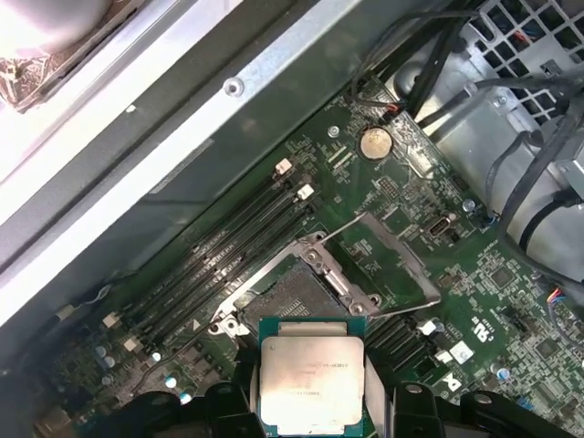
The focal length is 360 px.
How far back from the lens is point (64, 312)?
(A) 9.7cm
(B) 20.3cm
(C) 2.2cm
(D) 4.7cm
B
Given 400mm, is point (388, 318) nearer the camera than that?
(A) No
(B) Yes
B
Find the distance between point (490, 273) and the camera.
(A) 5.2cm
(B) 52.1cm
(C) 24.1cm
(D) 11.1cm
C
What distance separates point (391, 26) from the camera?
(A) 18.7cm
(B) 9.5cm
A
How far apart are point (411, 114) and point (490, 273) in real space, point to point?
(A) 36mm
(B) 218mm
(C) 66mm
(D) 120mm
D
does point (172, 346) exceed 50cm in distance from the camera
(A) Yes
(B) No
B
